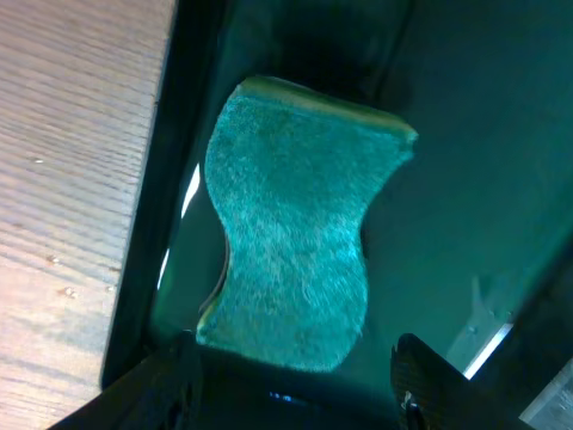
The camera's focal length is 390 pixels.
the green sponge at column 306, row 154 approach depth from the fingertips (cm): 6.0
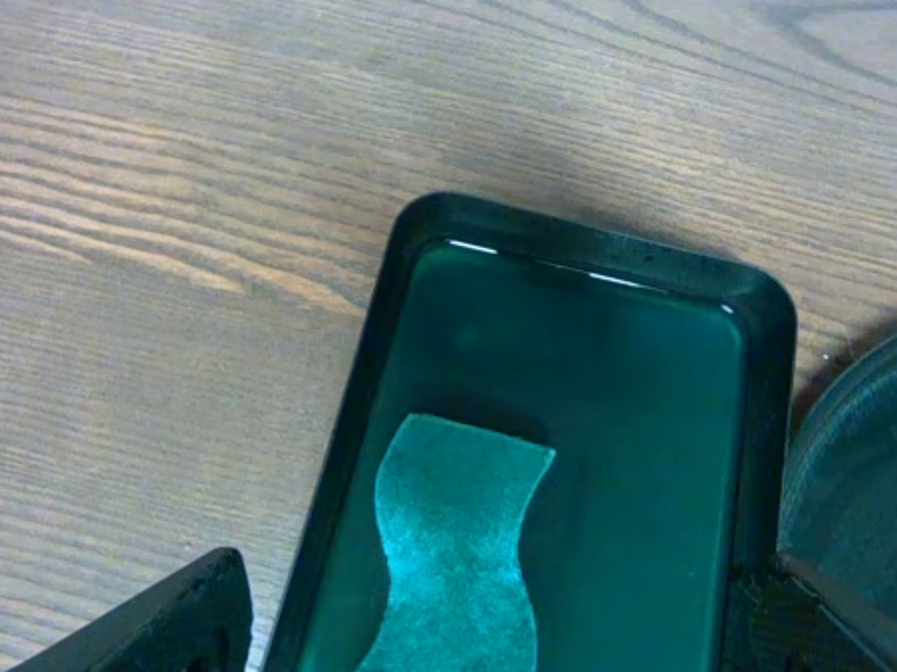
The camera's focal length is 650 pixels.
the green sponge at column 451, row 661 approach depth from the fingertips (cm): 9.9
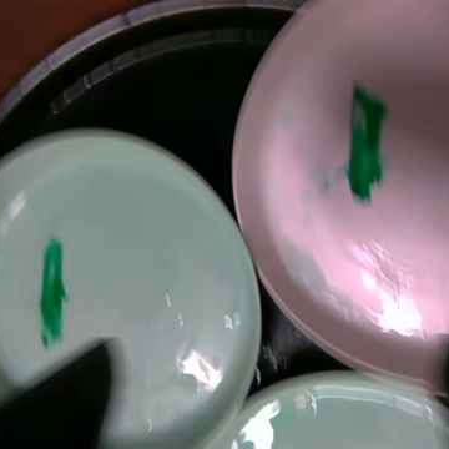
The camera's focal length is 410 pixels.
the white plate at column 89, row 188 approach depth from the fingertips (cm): 13.9
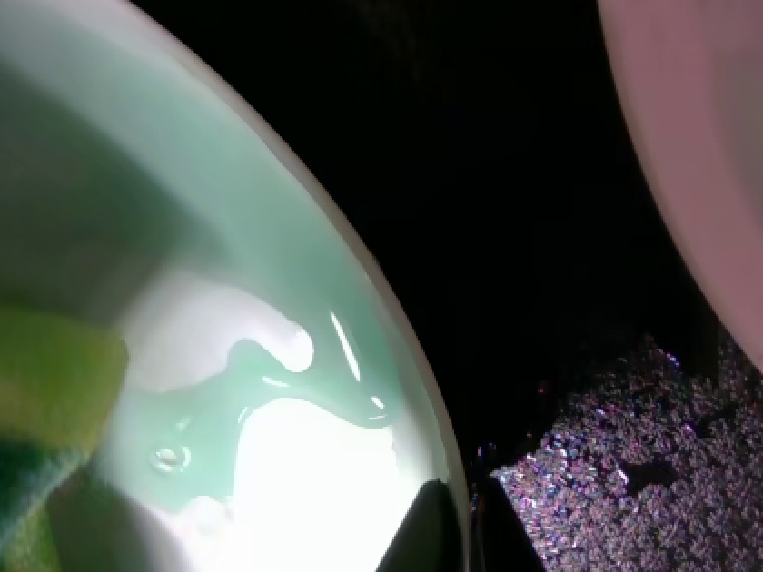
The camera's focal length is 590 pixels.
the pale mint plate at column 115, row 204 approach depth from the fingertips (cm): 1.5
